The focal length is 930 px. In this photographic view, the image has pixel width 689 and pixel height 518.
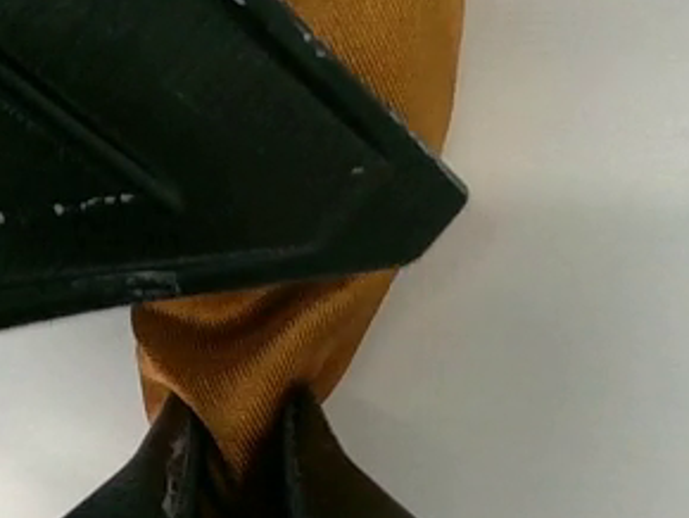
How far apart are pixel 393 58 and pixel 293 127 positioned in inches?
1.10

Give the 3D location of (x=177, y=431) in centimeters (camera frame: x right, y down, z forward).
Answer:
(-2.2, 2.3, 12.1)

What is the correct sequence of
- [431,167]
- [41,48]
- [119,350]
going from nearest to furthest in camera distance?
[41,48] < [431,167] < [119,350]

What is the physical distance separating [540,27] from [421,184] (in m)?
0.045

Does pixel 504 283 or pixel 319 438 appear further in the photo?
pixel 504 283

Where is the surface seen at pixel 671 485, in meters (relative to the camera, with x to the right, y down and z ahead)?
(0.046, 0.032, 0.136)

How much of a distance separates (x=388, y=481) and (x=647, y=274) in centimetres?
5.2

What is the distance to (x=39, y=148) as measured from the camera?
0.086m

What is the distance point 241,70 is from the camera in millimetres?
94

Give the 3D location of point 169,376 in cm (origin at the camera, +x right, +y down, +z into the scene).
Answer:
(-2.4, 1.6, 12.6)

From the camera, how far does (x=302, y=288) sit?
12.8 cm

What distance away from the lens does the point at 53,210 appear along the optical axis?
89mm

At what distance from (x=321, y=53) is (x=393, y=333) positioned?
0.215ft

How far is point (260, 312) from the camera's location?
0.126 metres

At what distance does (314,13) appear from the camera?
0.398ft

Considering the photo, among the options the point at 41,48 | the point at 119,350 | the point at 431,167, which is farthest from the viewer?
the point at 119,350

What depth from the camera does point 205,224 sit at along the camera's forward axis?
0.322 feet

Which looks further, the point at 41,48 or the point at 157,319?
the point at 157,319

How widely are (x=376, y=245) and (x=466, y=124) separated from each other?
44 mm

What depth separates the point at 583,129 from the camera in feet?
0.457

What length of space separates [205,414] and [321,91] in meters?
0.049

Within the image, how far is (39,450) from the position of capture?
18.3cm

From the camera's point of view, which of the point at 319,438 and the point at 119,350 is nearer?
the point at 319,438
